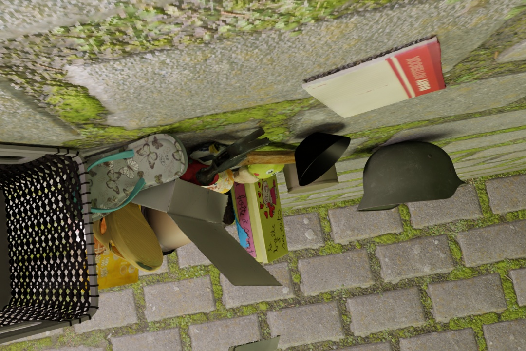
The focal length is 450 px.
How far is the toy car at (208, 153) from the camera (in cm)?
79.5
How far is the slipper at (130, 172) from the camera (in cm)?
69.2
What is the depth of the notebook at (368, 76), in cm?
59.3
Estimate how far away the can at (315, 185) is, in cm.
108.9
